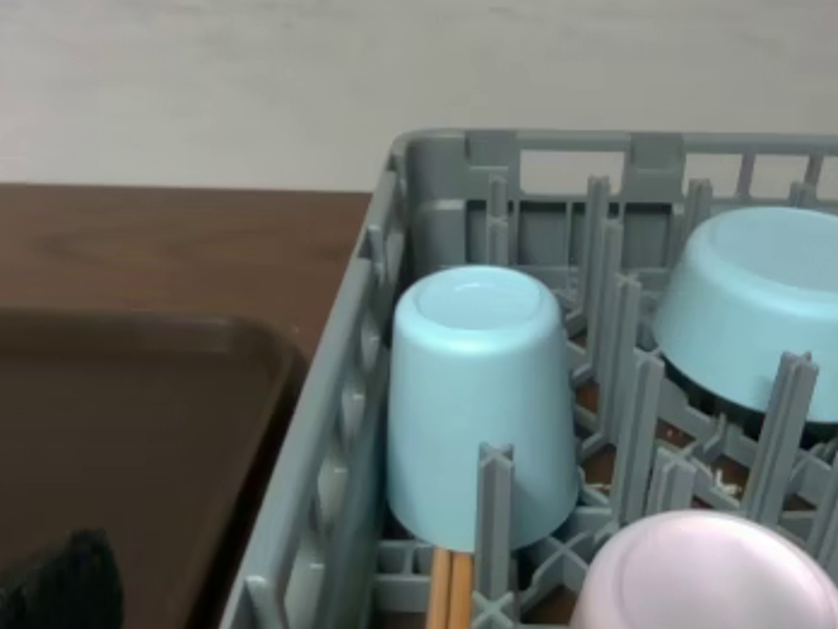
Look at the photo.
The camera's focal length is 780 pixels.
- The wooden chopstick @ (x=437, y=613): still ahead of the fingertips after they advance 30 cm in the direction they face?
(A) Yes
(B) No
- B
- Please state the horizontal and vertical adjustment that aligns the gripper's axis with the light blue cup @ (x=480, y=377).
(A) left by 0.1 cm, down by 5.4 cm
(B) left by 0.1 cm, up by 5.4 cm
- A
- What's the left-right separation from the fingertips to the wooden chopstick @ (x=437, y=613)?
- Left by 1.6 cm.
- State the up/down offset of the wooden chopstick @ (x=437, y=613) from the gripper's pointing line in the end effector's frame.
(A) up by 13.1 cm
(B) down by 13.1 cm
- B
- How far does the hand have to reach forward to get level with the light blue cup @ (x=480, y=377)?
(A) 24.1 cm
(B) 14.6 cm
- B
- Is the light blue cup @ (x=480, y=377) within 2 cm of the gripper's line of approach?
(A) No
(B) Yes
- A
